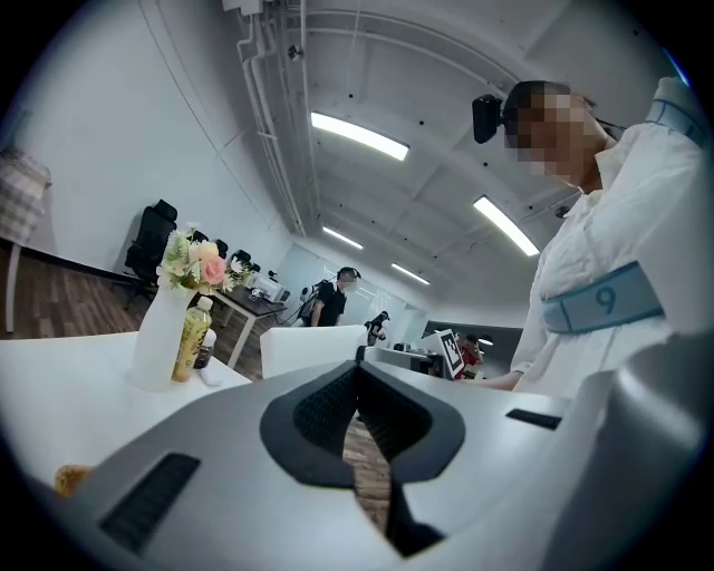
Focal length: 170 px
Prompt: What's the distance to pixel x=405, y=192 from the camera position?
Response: 3.069 m

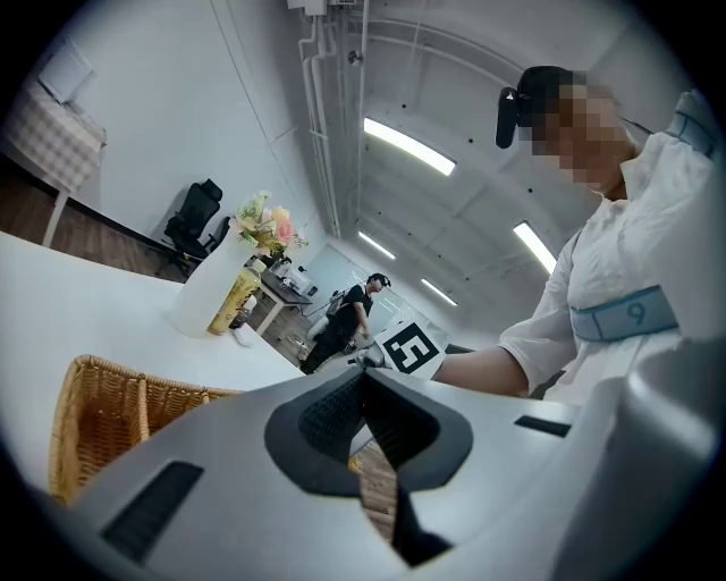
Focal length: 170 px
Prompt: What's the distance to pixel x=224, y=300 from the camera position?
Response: 0.311 m

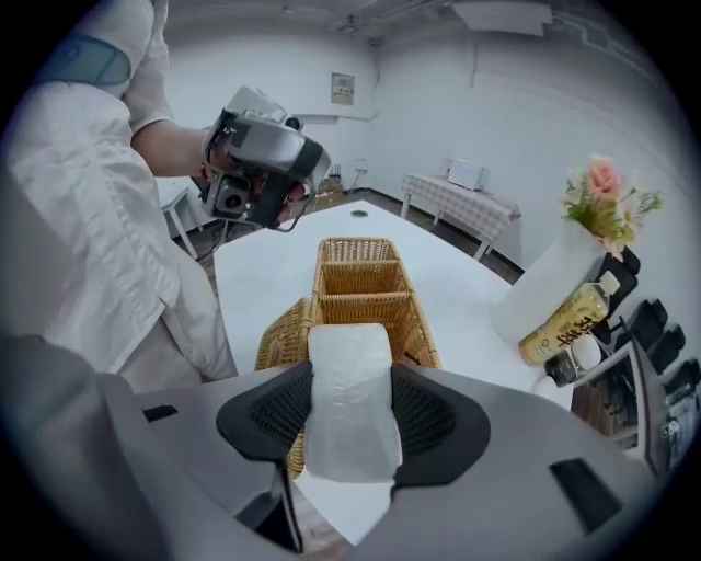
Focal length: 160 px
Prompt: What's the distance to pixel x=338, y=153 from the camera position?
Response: 2.501 m

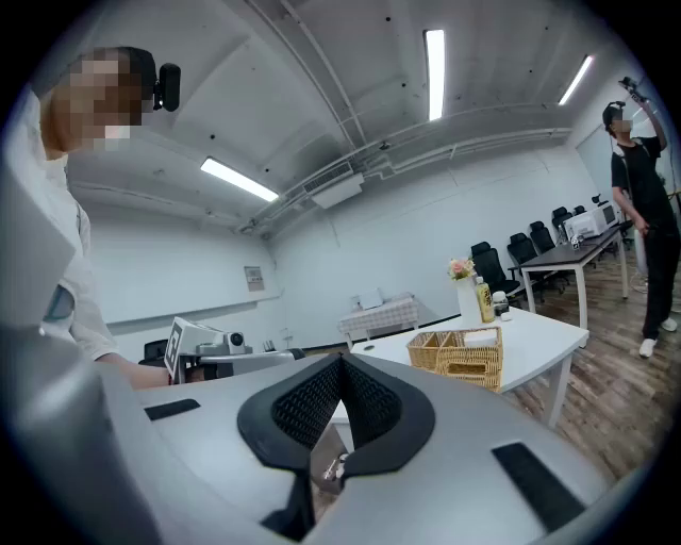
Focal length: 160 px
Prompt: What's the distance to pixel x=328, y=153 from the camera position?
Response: 2.348 m

